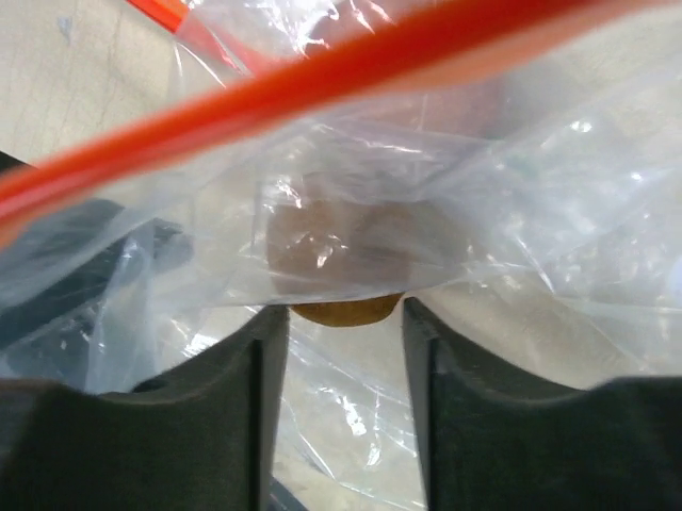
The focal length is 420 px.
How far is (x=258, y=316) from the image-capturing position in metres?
0.123

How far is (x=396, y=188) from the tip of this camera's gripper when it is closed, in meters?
0.049

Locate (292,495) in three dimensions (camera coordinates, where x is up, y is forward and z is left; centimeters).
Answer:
(-15.1, 26.7, 3.6)

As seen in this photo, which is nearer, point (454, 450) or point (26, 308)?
point (454, 450)

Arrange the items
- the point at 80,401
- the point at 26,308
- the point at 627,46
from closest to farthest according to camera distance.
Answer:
the point at 80,401 → the point at 627,46 → the point at 26,308

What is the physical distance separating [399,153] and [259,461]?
0.114 metres

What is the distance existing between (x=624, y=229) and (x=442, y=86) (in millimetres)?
80

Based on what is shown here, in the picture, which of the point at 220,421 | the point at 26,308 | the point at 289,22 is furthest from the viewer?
the point at 289,22

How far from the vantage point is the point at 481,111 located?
0.149m

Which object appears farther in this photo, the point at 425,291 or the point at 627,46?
the point at 425,291

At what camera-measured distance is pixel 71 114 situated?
11.21 inches

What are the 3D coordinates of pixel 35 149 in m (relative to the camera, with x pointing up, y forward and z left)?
(0.086, 0.319, 0.241)

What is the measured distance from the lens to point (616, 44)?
13.2cm

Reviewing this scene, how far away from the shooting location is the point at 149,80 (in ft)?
0.786

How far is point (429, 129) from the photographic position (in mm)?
153

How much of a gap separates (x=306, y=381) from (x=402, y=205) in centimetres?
12.5

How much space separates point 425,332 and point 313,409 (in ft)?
0.494

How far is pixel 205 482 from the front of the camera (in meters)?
0.069

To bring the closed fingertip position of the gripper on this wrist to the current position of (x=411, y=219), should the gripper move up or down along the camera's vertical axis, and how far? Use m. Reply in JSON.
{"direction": "up", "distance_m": 0.031}

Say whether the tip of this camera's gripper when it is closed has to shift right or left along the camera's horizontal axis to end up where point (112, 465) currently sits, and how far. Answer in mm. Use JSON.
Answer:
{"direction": "left", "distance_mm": 25}

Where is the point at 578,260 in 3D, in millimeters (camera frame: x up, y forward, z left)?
(0, 152, -84)

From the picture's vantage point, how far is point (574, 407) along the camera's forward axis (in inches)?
1.65

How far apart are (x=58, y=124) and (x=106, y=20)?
0.092 meters

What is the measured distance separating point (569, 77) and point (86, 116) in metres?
0.287

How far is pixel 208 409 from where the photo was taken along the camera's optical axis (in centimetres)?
6.6

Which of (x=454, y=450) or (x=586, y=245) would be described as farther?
(x=586, y=245)

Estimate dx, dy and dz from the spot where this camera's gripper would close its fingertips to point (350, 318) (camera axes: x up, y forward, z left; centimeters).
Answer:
(-0.2, -1.8, -0.2)
